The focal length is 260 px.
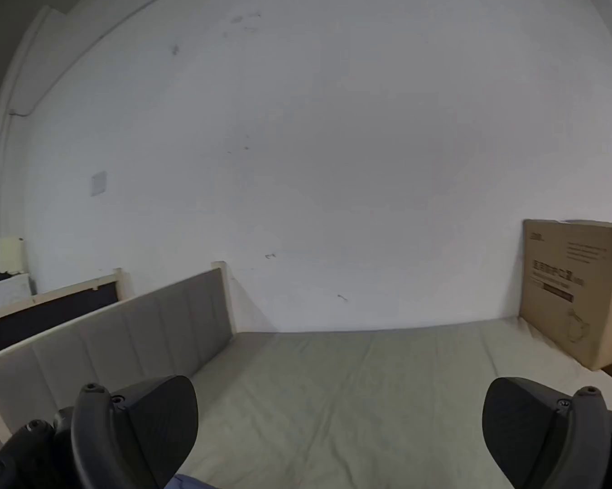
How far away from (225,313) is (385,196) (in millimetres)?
944

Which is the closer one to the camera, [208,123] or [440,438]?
[440,438]

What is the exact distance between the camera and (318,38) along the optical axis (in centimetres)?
108.0

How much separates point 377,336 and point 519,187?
1004 millimetres

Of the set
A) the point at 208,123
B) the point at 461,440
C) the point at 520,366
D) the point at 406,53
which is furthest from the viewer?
the point at 208,123

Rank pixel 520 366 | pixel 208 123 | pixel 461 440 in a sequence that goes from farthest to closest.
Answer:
1. pixel 208 123
2. pixel 520 366
3. pixel 461 440

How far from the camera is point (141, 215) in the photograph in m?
1.387

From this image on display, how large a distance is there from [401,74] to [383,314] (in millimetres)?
1175

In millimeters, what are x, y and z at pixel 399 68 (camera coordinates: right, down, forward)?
(425, -872, 1011)

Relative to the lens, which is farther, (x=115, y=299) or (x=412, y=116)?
(x=115, y=299)

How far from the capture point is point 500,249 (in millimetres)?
982

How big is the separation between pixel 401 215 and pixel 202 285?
931mm

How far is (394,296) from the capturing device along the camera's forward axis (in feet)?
3.674

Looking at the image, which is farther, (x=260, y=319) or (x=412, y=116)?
(x=260, y=319)

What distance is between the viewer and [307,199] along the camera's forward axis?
1.170 m

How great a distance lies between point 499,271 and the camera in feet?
3.250

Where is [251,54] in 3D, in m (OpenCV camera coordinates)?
(-0.334, -1.043, 1.161)

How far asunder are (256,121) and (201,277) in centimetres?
78.4

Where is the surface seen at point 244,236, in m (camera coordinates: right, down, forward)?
(-0.302, -0.039, 1.252)

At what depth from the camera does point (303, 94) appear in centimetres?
112.6

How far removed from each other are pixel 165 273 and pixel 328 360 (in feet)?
3.479

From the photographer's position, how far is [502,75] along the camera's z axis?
87.5 centimetres

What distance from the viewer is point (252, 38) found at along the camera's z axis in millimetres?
1152
